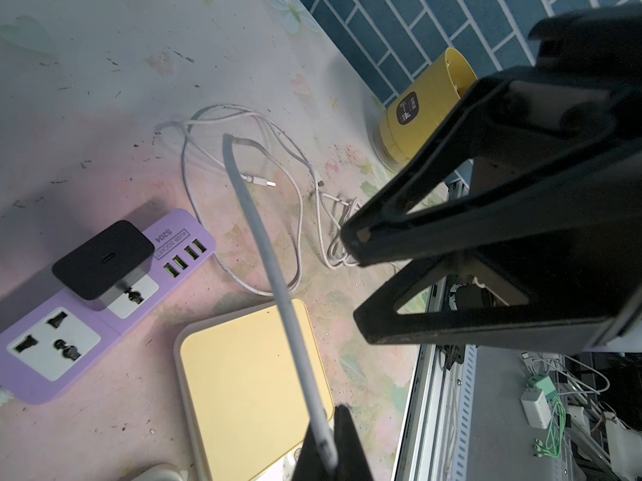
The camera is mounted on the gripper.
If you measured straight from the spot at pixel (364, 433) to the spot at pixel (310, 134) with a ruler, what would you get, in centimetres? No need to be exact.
39 centimetres
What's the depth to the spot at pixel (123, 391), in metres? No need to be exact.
0.21 metres
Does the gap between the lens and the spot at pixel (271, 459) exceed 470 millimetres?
no
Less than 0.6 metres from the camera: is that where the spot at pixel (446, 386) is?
yes
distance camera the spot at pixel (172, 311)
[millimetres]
248 millimetres
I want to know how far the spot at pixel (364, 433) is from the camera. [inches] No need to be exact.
13 inches
